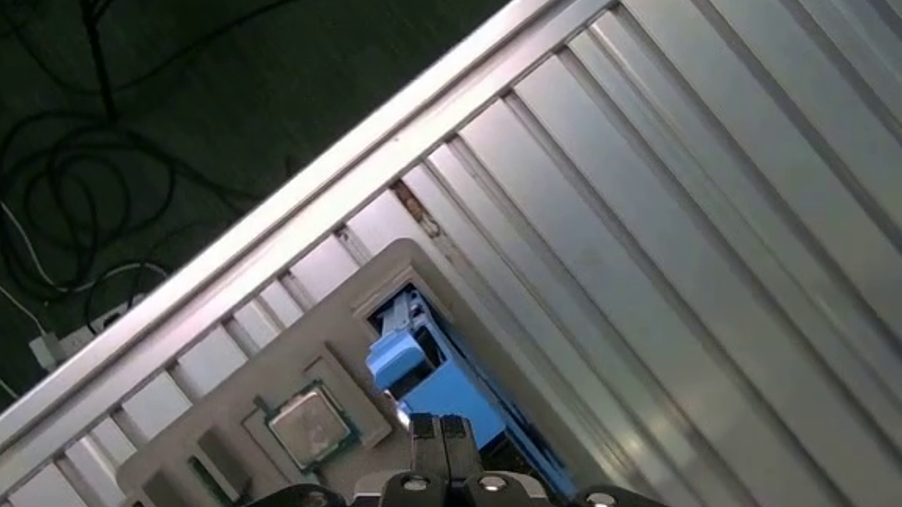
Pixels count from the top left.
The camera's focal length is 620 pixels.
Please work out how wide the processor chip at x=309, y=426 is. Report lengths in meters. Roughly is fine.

Approximately 0.03 m.

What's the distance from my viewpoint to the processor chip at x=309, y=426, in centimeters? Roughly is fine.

Approximately 32 cm.

